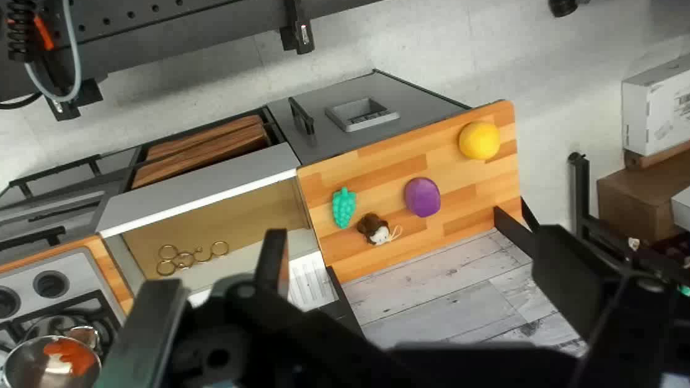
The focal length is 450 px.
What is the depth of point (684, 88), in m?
1.50
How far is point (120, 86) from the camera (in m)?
1.16
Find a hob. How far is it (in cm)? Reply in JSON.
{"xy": [26, 300], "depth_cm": 69.3}
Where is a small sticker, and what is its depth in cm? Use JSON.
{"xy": [305, 34], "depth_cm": 54.6}
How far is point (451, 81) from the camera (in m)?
1.37
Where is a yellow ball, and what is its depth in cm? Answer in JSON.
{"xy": [480, 141], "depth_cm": 77.4}
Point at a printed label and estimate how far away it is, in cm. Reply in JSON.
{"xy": [689, 103], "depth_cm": 153.2}
